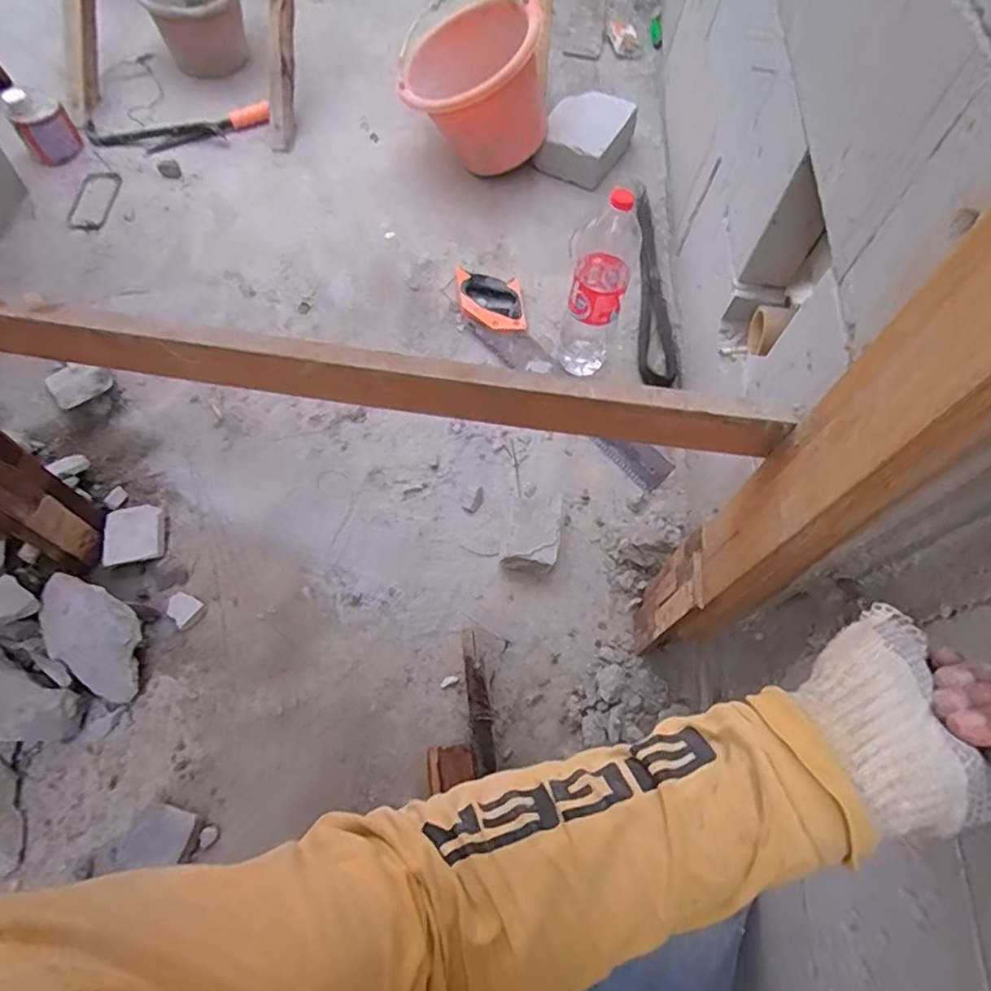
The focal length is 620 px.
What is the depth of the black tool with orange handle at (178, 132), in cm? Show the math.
Edges: (91, 143), (270, 118)
Physical size: about 36.9 cm
Size in the image = sqrt((270 - 91)^2 + (143 - 118)^2) = 181 px
Distance = focal length * physical size / size in the image = 620 * 36.9 / 181 = 126.4 cm
